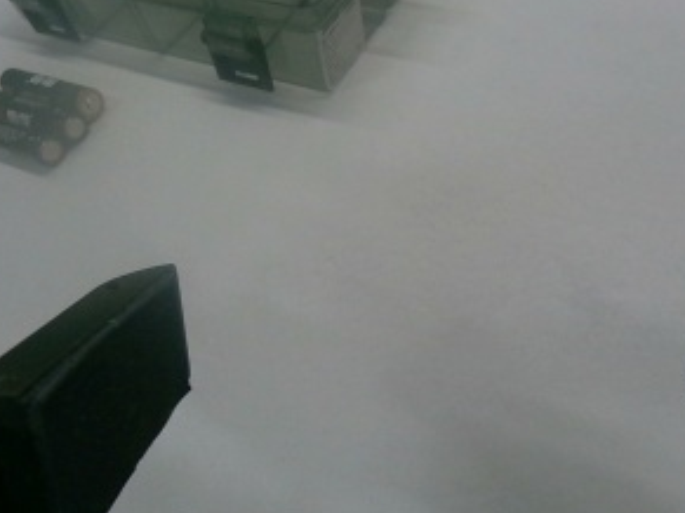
the surface at column 118, row 3 z-depth (mm): 239
depth of the surface at column 653, row 168 (mm): 181
the surface at column 488, row 276 depth estimate (mm): 169
camera depth of the surface at column 516, row 382 (mm): 149
range to the surface at column 554, row 384 (mm): 147
the surface at column 653, row 168 distance from the surface at column 488, row 276 (mm): 78
the surface at column 109, row 12 to the surface at column 349, row 507 depth separation (mm): 109
dist the surface at column 109, row 12 to the surface at column 516, row 382 (mm): 242
